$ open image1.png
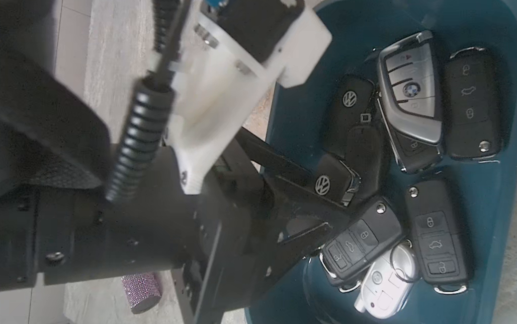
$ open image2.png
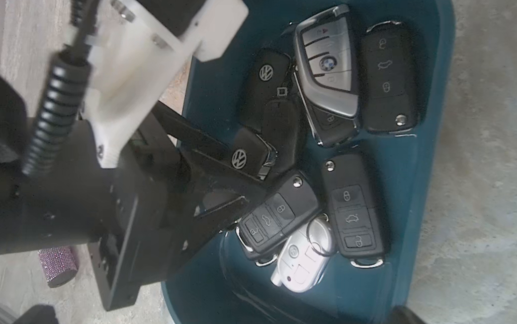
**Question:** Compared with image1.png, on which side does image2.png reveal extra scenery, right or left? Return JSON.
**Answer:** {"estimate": "right"}

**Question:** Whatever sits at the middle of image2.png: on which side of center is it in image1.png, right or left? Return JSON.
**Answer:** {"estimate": "right"}

